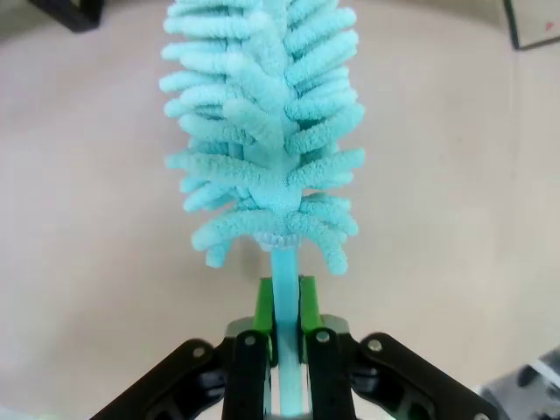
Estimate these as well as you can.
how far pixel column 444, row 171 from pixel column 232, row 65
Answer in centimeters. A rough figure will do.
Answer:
Pixel column 444, row 171 and pixel column 232, row 65 are 23 cm apart.
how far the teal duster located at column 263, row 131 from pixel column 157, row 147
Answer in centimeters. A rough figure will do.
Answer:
The teal duster located at column 263, row 131 and pixel column 157, row 147 are 15 cm apart.
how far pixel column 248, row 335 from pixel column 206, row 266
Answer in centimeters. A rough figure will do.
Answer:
Pixel column 248, row 335 and pixel column 206, row 266 are 14 cm apart.
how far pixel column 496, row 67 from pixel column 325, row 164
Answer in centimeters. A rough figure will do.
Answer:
Pixel column 496, row 67 and pixel column 325, row 164 are 28 cm apart.
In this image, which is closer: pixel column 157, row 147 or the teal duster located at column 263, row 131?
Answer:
Of pixel column 157, row 147 and the teal duster located at column 263, row 131, the lower depth value goes to the teal duster located at column 263, row 131.
